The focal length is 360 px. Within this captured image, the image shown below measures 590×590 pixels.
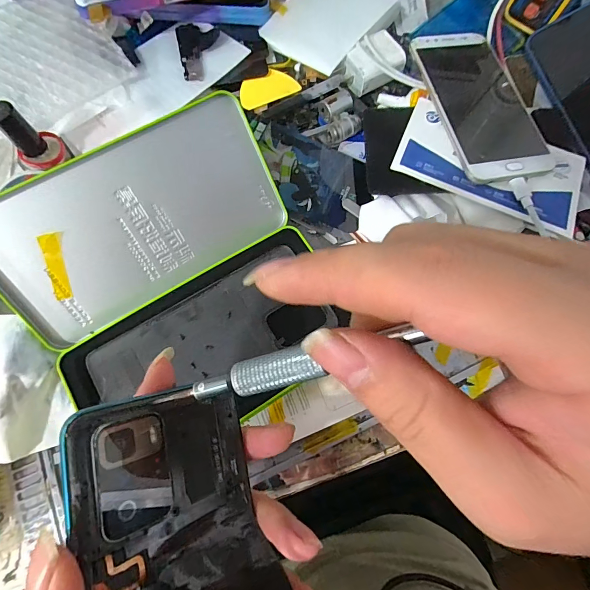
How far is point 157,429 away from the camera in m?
0.14

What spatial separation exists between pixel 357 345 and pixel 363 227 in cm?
20.2

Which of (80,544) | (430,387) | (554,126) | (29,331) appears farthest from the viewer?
(554,126)

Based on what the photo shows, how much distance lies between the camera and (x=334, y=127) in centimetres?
29.7

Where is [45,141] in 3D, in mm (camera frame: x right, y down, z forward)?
(-186, -115, 256)

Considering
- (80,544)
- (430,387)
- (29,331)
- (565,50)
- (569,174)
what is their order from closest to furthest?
(430,387)
(80,544)
(29,331)
(569,174)
(565,50)

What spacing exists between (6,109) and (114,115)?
0.08m

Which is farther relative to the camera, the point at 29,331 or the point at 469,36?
the point at 469,36

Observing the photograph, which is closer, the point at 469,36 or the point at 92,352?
the point at 92,352

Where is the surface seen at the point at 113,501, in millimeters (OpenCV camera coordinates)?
(-64, 72, 126)

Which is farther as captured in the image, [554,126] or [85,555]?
[554,126]

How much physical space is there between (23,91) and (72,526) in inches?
11.86

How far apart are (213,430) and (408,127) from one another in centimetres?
26.2

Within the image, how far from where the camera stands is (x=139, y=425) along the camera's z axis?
0.451 feet

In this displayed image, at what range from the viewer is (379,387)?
0.319ft

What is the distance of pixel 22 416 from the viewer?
0.23 meters

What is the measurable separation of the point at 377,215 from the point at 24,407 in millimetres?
284

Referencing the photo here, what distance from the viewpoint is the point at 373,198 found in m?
0.29

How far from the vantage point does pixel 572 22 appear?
1.107 feet

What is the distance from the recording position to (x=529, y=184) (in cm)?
27.5

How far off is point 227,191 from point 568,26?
372 millimetres

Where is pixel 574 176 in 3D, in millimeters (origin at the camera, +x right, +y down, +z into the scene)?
(218, -93, 281)

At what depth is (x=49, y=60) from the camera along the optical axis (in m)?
0.27
